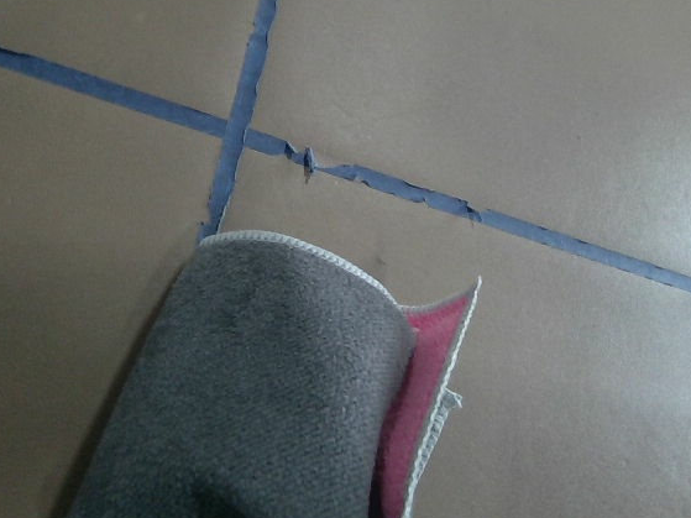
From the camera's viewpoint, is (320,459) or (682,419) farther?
(682,419)

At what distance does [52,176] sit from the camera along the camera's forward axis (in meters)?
0.235

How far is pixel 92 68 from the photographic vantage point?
25.4 centimetres

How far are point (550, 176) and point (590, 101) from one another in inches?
2.92

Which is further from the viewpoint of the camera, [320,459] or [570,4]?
[570,4]

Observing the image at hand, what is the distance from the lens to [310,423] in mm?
185

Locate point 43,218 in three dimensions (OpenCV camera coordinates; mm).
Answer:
(-118, -16, 229)

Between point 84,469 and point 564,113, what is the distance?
324mm

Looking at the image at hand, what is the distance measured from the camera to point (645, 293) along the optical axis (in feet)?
1.120

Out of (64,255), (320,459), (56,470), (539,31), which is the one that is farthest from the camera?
(539,31)

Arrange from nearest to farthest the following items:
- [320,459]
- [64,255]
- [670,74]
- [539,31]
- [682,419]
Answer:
[320,459] → [64,255] → [682,419] → [539,31] → [670,74]

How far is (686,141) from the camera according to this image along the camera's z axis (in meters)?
0.400

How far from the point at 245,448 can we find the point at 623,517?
0.709 feet

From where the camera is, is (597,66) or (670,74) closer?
(597,66)

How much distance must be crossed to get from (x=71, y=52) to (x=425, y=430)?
216 mm

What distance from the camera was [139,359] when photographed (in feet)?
0.718

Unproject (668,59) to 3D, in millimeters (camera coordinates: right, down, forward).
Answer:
(241, -149, 420)

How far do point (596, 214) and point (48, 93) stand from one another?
298mm

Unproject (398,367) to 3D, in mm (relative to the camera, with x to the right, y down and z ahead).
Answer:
(20, 40, 211)

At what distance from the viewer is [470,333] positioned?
11.31 inches

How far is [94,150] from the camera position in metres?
0.244

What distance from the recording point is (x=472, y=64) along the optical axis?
13.47 inches

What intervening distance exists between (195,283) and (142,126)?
0.263 feet
